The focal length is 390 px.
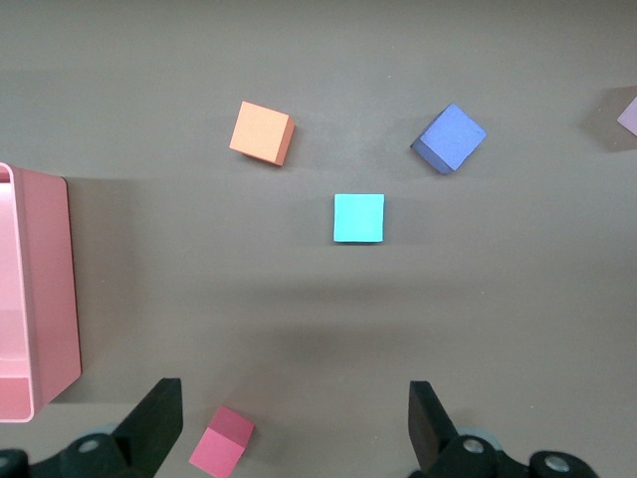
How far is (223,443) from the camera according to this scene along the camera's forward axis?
0.512 metres

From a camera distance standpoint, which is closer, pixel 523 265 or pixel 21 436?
pixel 523 265

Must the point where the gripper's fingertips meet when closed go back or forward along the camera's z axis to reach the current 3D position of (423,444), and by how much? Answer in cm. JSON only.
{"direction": "back", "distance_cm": 3.6}

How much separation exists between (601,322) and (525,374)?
13.0 centimetres

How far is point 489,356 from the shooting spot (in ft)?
1.807

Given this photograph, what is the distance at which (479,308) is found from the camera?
54.5 centimetres

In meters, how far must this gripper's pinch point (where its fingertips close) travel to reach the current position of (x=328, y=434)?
0.463

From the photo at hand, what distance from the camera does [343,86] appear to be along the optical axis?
20.50 inches

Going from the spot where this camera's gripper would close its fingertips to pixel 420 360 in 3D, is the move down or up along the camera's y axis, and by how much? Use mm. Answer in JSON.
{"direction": "down", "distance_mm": 107}

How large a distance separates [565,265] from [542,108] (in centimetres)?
21.8

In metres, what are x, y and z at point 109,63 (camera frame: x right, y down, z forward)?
(-0.292, -0.249, 0.528)

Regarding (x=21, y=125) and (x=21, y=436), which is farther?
(x=21, y=436)

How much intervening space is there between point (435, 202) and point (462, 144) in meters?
0.093

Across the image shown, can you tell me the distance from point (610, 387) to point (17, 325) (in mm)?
870

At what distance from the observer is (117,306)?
562 mm

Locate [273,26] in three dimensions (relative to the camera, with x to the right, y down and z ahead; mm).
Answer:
(-65, -292, 516)

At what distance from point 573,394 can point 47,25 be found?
904 mm

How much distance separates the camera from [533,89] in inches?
20.21

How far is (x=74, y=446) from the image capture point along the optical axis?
4.07 inches

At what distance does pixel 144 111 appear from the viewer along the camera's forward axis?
53.3 cm

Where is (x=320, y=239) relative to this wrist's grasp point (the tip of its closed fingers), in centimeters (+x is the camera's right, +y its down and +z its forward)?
(0.9, -6.8, 37.8)

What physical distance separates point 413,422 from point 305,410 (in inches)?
18.39

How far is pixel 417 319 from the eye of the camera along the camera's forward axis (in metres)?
0.549

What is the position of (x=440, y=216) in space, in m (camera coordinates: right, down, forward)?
(0.164, -0.037, 0.534)

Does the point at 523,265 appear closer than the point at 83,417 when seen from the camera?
Yes
